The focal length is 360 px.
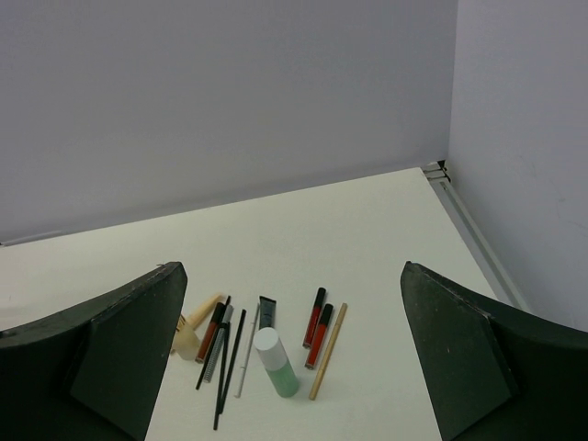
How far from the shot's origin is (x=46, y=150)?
77.1 cm

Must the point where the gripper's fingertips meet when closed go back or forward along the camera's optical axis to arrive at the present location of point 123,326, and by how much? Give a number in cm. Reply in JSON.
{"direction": "back", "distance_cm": 5.1}

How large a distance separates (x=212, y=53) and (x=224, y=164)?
0.24 m

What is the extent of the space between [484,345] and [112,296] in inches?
3.86

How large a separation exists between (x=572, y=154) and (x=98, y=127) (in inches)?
31.51

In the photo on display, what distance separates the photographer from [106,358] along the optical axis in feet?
0.29

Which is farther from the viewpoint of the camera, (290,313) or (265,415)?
(290,313)

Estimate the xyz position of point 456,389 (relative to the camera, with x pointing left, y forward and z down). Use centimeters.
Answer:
(-4.5, 9.7, 4.6)

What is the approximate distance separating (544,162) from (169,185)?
717mm

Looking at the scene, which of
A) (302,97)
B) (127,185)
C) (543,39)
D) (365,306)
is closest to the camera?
(543,39)

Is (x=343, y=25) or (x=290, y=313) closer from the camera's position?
(x=290, y=313)

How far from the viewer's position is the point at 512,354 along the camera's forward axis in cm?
7.2

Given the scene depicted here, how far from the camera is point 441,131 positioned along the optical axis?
0.78 metres

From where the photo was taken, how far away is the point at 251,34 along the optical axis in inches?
25.16

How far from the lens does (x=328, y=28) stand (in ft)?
2.09

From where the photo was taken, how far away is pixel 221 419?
46.1 cm

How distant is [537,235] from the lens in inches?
19.85

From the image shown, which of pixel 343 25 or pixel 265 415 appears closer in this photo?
pixel 265 415

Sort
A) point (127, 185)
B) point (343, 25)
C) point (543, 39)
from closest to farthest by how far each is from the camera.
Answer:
point (543, 39) → point (343, 25) → point (127, 185)

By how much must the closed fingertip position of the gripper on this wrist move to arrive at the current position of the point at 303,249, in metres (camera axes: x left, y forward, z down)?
(-0.023, 0.521, 0.035)

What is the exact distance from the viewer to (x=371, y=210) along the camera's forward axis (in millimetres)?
712

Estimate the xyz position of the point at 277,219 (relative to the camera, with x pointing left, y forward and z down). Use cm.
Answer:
(2.9, 75.5, 0.0)

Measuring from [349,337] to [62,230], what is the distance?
0.79 metres

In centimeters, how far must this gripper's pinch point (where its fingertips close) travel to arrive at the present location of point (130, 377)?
7.0

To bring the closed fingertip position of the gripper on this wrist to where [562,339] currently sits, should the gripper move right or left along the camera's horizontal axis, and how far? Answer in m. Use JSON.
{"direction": "right", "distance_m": 0.051}

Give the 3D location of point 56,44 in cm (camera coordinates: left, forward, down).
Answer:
(41.8, 63.8, -31.1)

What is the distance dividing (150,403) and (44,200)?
924 millimetres
